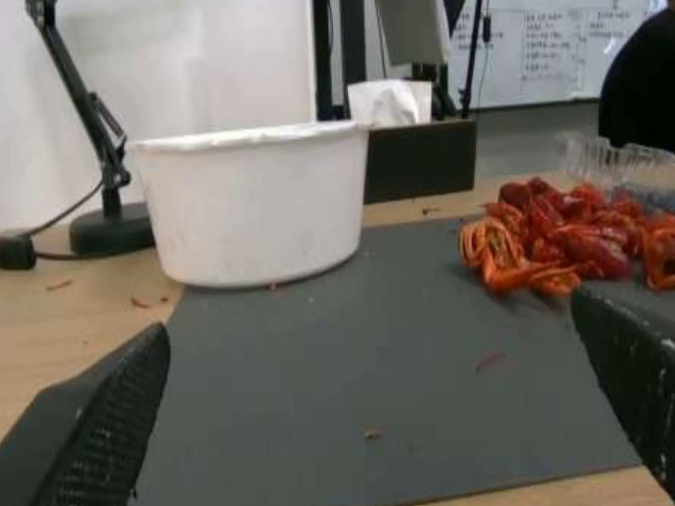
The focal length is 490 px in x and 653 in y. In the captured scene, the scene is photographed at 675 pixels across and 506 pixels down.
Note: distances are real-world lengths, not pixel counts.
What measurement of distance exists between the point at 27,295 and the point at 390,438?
382 millimetres

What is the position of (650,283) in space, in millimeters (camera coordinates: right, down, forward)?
(213, 16, 332)

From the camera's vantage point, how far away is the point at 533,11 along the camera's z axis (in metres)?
2.560

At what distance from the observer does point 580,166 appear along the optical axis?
0.513 m

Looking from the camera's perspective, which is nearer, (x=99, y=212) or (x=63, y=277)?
(x=63, y=277)

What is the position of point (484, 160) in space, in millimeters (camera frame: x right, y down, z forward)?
(850, -399, 2850)

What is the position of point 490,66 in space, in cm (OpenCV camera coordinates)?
(79.9, -73.1, 258.4)

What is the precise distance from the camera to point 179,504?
0.180 m

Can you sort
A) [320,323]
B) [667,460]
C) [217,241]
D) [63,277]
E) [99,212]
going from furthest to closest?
[99,212]
[63,277]
[217,241]
[320,323]
[667,460]

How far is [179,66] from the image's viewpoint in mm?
735

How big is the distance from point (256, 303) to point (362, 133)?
13.9 cm

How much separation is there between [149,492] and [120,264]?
0.359 meters

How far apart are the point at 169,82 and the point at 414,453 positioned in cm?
66.2

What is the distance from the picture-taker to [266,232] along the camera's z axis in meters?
0.375

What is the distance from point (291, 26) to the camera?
0.698m

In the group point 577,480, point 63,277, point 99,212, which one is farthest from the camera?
point 99,212

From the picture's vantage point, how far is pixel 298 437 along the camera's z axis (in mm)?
212

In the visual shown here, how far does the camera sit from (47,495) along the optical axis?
71mm

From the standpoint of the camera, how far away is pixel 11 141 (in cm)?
71.9

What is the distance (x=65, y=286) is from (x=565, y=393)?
0.427 meters

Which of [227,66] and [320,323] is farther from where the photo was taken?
[227,66]

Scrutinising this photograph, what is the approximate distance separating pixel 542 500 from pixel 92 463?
0.486 ft

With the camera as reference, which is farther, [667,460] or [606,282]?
[606,282]
